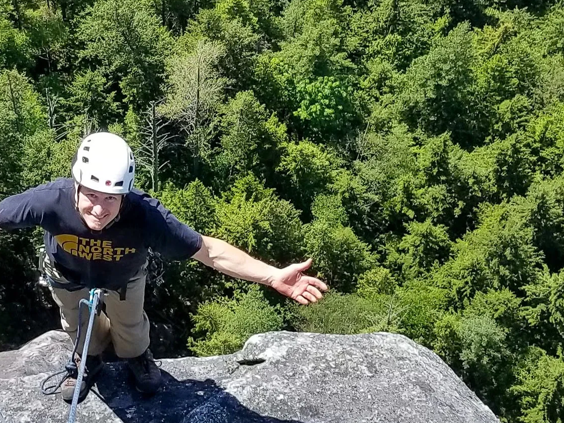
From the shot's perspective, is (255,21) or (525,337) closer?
(525,337)

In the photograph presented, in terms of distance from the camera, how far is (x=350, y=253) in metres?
31.6

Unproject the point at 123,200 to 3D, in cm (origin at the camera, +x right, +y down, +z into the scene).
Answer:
(-150, -11, 699)

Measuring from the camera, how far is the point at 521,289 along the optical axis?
32.8 meters

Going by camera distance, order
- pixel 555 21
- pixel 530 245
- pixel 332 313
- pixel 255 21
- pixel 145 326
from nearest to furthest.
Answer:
pixel 145 326
pixel 332 313
pixel 530 245
pixel 255 21
pixel 555 21

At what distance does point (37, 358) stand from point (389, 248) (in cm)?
2491

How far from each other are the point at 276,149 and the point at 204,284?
882 cm

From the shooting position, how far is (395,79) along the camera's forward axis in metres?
41.9

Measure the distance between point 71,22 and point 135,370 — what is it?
33.1 metres

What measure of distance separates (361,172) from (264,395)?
89.8 ft

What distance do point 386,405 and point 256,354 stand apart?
1721 millimetres

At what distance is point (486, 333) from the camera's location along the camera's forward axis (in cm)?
2910

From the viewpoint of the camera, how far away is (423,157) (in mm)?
35920

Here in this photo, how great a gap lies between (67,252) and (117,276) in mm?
577

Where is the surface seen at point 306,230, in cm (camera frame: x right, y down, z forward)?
(76, 78, 3090)

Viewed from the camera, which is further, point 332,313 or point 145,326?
point 332,313

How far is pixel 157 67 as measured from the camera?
34.8 meters

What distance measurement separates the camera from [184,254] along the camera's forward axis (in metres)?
7.35

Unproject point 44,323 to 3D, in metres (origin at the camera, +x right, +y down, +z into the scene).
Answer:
(-8.97, 4.25, 27.35)

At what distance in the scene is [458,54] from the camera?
3971 centimetres

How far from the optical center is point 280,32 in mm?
42129

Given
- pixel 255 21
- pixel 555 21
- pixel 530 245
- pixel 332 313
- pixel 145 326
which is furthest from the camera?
pixel 555 21

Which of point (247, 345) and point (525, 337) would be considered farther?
point (525, 337)
